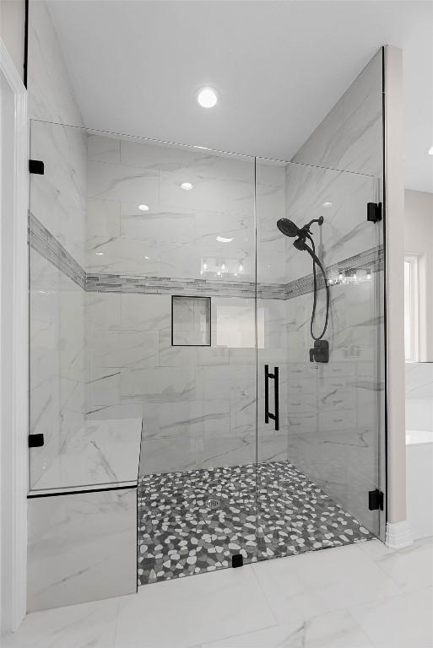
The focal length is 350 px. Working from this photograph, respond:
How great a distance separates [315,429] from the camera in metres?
2.01

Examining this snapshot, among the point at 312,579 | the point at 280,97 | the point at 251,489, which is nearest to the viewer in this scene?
the point at 312,579

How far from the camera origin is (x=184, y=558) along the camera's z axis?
1.67m

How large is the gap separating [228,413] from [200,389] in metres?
0.19

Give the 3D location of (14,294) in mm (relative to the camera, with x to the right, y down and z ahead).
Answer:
(-770, -111, 1347)

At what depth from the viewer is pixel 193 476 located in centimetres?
192

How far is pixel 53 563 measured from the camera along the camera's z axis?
144cm

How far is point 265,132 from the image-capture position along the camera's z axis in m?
2.74

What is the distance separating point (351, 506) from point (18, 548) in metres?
1.67

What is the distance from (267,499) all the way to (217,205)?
161 centimetres

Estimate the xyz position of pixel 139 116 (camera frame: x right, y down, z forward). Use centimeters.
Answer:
(-55, -149, 254)

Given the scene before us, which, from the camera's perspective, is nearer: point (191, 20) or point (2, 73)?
point (2, 73)

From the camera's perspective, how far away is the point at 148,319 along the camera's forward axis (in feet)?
6.18

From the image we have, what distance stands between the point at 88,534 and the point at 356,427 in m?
1.47

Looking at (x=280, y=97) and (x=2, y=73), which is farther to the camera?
(x=280, y=97)

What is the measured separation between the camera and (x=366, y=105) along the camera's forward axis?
2072 millimetres

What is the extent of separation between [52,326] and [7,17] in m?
1.20

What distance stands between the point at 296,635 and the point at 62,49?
9.89 feet

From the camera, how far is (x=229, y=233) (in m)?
1.86

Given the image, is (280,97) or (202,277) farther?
(280,97)

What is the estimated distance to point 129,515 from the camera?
150 centimetres

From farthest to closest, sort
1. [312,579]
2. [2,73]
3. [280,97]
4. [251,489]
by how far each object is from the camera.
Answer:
1. [280,97]
2. [251,489]
3. [312,579]
4. [2,73]

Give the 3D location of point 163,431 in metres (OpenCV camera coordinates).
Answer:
(-0.29, 0.58, 1.90)
